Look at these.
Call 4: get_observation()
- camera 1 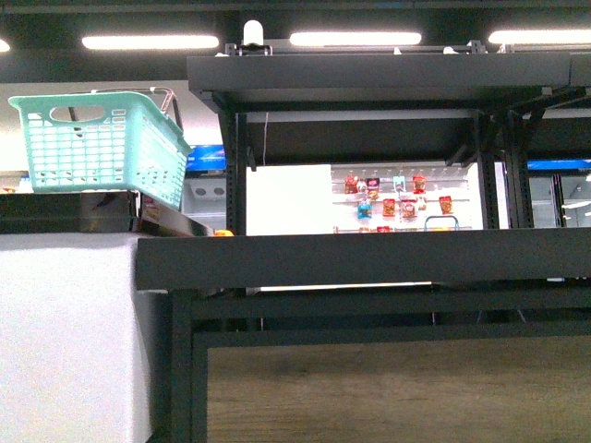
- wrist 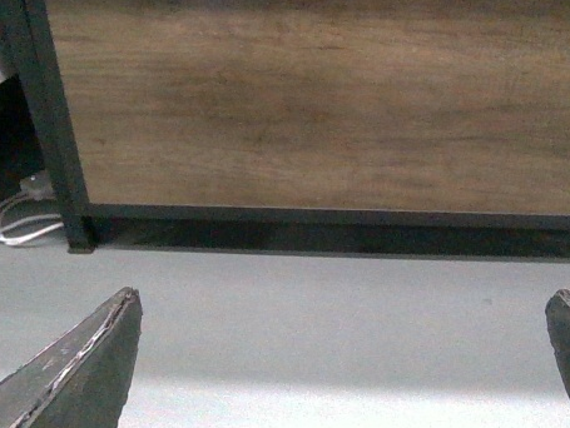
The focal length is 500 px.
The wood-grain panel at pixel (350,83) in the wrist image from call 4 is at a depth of 736 mm.
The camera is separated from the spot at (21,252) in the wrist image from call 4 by 988 mm.
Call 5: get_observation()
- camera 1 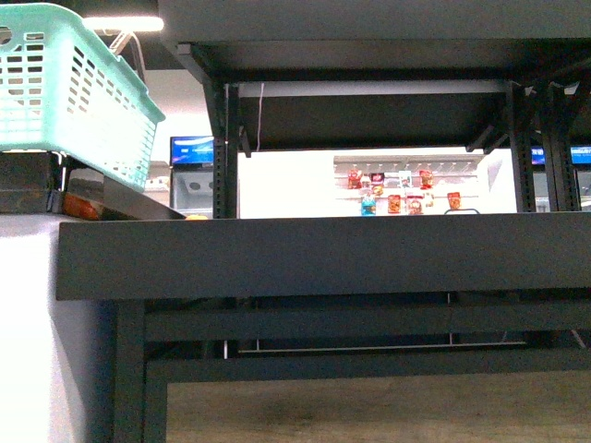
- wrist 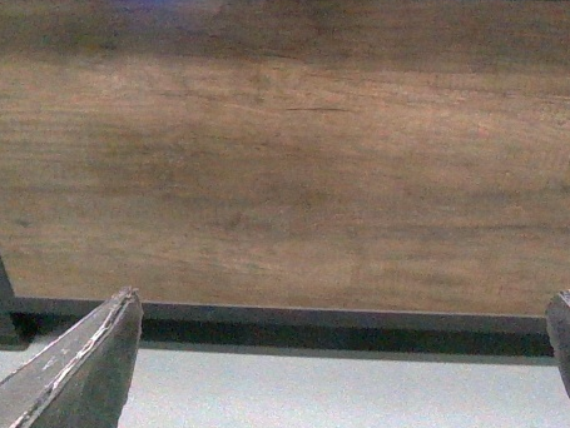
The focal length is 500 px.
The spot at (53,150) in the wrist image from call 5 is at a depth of 545 mm.
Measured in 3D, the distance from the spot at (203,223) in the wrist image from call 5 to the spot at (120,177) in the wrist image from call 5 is 106 mm.
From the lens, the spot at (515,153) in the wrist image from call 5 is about 513 mm away.
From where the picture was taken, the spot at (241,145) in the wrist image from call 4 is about 808 mm away.
